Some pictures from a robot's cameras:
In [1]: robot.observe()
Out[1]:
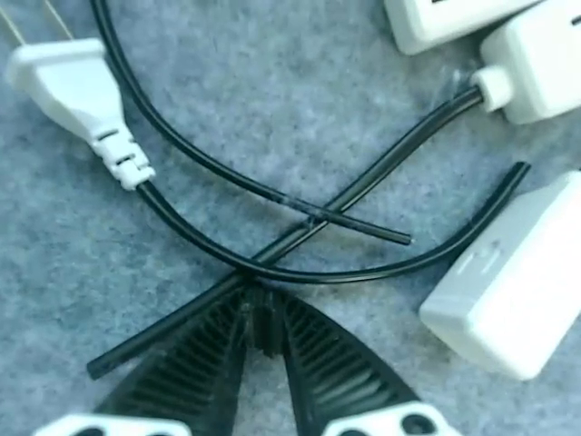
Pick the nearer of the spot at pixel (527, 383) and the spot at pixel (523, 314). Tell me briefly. The spot at pixel (523, 314), by the look of it.
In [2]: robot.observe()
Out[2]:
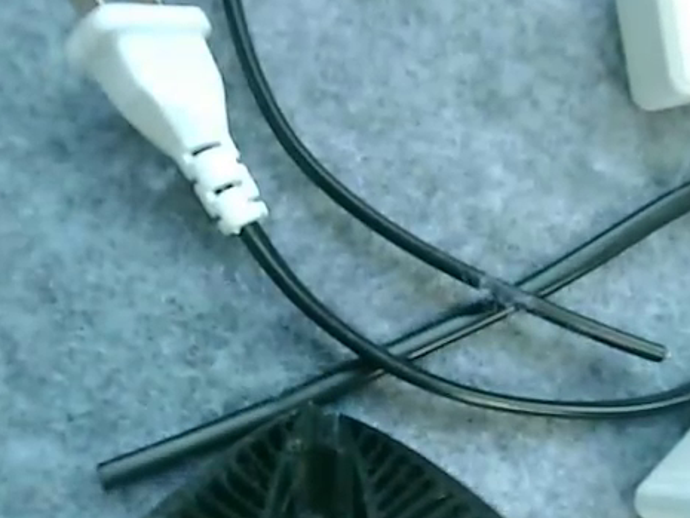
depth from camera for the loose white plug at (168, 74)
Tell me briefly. Looks like 0.110 m.
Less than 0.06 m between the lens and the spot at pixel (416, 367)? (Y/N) N
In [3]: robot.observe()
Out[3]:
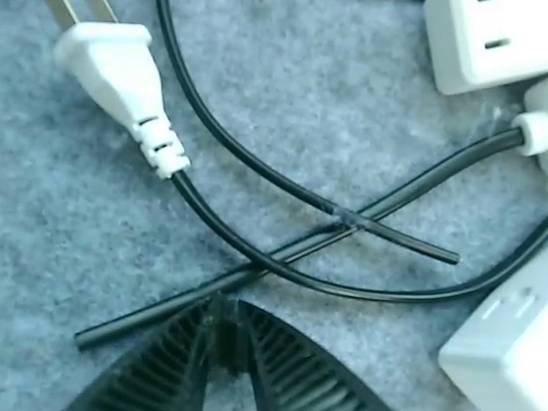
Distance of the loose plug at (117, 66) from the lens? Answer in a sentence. It's roughly 0.107 m from the lens.
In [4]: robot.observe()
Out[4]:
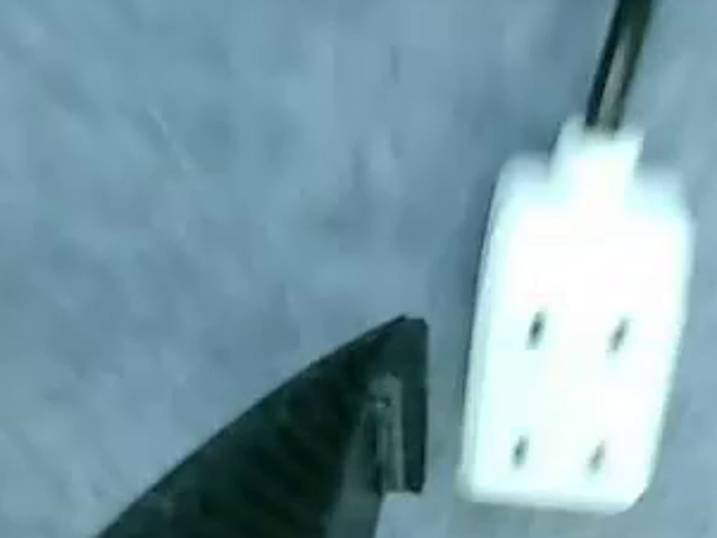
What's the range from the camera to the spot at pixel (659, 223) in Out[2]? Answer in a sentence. I'd say 0.123 m.
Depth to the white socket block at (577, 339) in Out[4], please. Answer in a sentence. The white socket block at (577, 339) in Out[4] sits about 0.160 m away.
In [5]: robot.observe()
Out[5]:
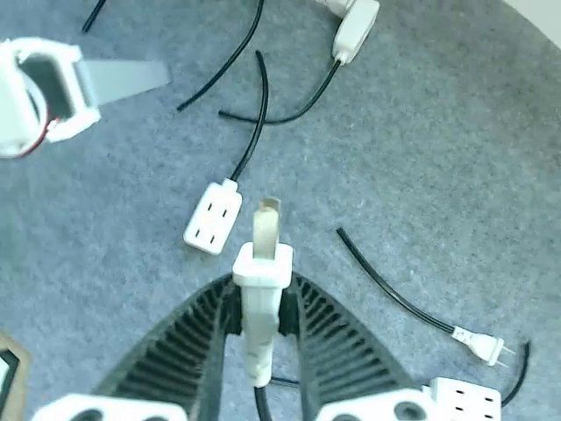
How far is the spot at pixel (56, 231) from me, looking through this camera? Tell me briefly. 0.299 m, roughly.
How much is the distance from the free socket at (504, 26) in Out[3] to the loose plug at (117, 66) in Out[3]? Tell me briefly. Around 0.096 m, point to point.
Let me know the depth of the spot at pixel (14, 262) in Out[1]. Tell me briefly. Around 0.112 m.
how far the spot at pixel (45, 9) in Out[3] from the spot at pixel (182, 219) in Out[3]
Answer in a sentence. I get 0.067 m.
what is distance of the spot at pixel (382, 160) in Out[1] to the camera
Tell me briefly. Roughly 0.116 m.
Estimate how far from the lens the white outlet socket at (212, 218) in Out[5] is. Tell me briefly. Somewhere near 0.294 m.
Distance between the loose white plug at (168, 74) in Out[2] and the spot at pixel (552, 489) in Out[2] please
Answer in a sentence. I'd say 0.097 m.
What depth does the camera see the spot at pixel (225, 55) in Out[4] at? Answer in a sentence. It's 0.170 m away.
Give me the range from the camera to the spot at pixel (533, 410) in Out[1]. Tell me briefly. Approximately 0.120 m.
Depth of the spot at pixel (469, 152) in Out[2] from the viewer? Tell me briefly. Close to 0.127 m.
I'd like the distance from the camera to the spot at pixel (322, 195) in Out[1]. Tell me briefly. About 0.117 m.
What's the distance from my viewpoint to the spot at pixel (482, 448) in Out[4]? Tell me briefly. Depth: 0.171 m.
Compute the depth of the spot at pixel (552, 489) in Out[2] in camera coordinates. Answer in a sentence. It's roughly 0.118 m from the lens.
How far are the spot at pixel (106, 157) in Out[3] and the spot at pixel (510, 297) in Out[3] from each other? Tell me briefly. Best guess: 0.110 m.
